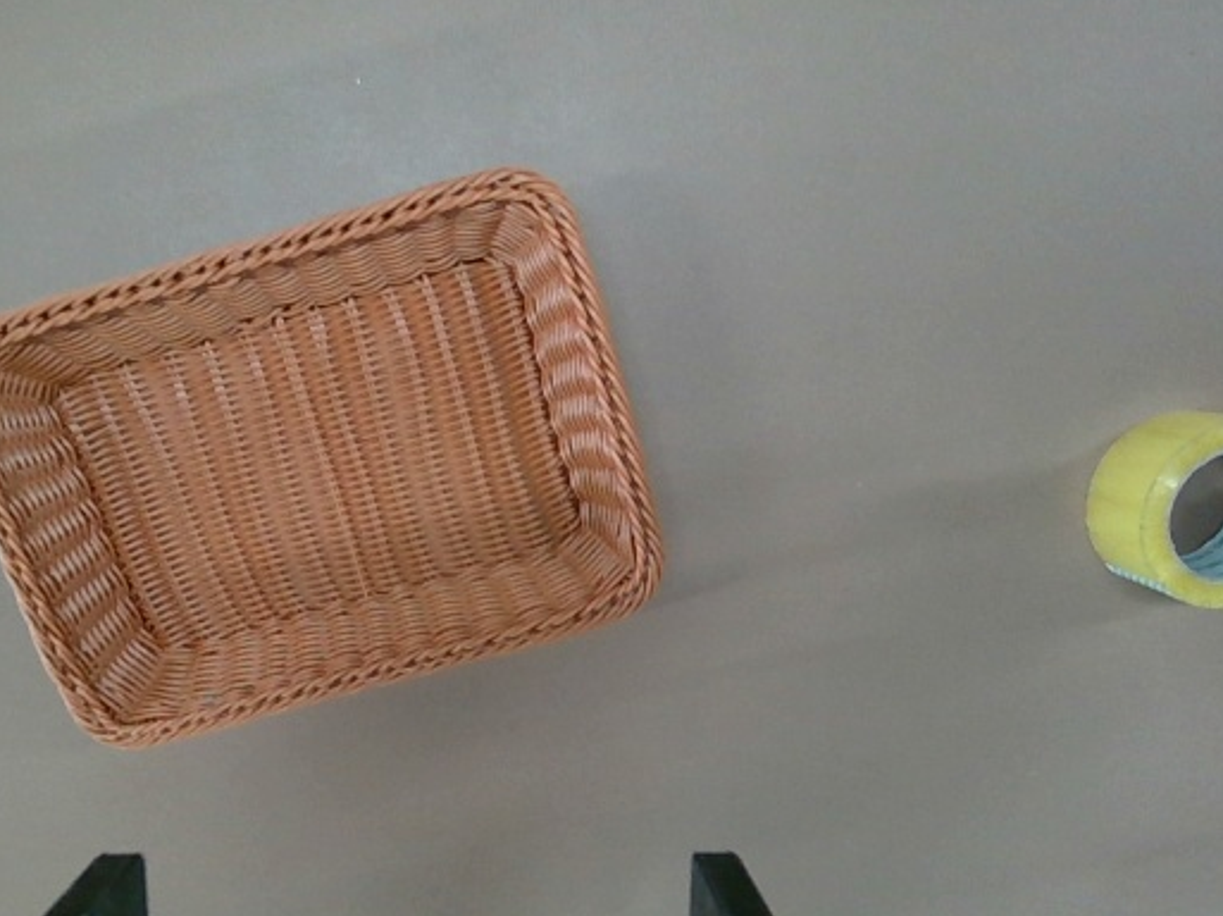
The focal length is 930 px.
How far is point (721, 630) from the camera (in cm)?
57.0
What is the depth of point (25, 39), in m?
0.490
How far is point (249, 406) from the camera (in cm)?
53.0
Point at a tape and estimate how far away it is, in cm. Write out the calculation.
Pixel: (1159, 506)
Opposite edges: (1159, 416), (1159, 592)
Size in the image = 592 - 416 = 176 px
Real size ≈ 10.4 cm
Distance = focal length * real size / size in the image = 930 * 10.4 / 176 = 55.0 cm
